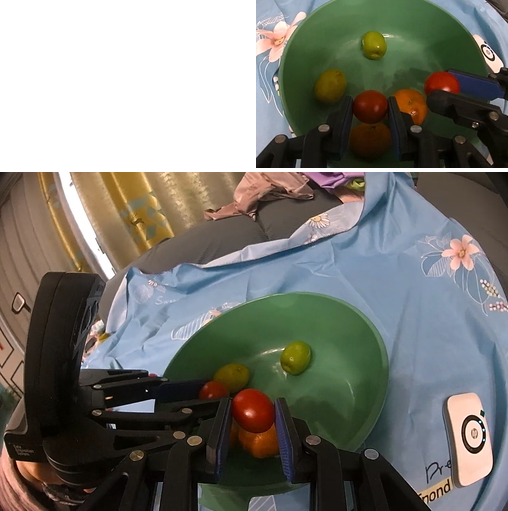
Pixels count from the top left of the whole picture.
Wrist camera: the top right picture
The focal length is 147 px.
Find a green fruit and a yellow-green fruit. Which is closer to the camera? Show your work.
Green fruit: at (374, 45), depth ~ 18.9 cm
Yellow-green fruit: at (330, 88), depth ~ 15.2 cm
Depths: 15.2 < 18.9
Closer to the camera: yellow-green fruit
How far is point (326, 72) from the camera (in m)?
0.162
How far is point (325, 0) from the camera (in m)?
0.276
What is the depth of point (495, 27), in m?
0.305
